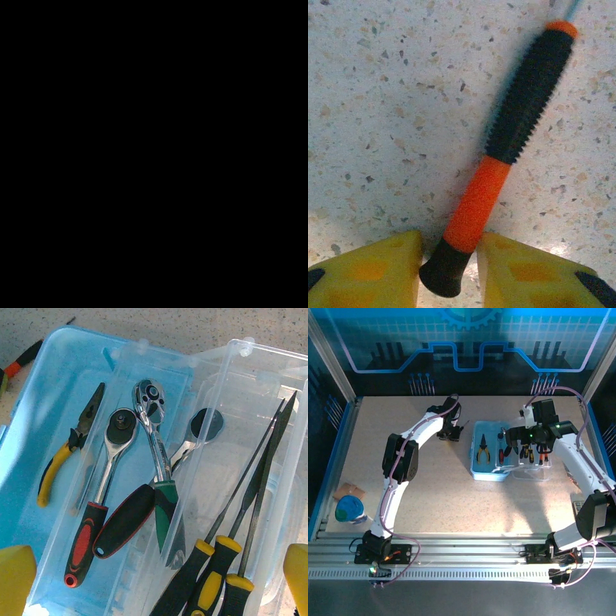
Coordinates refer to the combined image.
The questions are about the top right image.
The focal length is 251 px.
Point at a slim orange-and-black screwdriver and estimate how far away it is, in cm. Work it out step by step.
Location: (522, 97)
Edge pixels: (432, 292), (560, 20)
Span in pixels = √((560 − 432)² + (292 − 20)²) = 301 px
True span ≈ 10.1 cm
Distance = focal length × true span / span in pixels = 251 × 10.1 / 301 = 8.4 cm
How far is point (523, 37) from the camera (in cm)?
8.4
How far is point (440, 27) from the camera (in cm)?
8.2
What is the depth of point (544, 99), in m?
0.081
